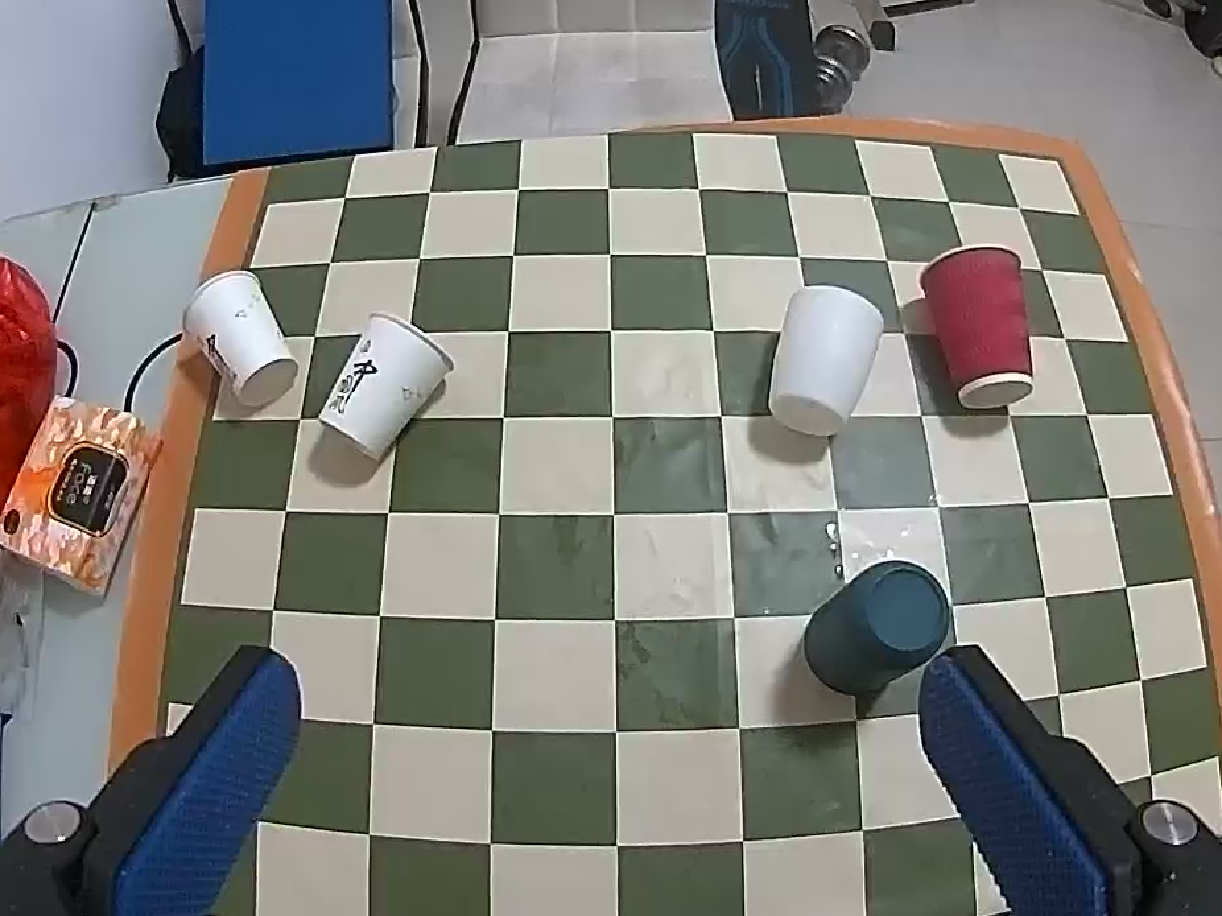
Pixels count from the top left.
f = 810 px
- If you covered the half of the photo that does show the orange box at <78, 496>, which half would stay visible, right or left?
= right
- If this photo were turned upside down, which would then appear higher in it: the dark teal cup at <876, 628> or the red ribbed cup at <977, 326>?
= the dark teal cup
